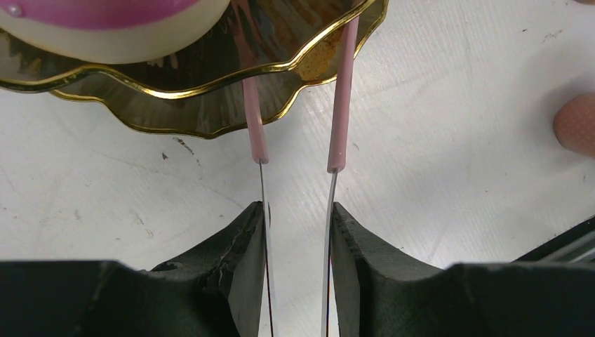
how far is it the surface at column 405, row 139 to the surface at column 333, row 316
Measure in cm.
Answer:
About 16.3 cm apart.
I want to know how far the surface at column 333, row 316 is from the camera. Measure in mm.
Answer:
The camera is 264 mm from the surface at column 333, row 316.
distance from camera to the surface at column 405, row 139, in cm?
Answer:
Roughly 23.7 cm from the viewpoint.
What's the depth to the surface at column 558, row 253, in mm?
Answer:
Roughly 279 mm.
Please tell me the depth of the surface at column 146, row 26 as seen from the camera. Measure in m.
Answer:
Around 0.065 m.
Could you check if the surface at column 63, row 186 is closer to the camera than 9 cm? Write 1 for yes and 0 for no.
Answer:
0
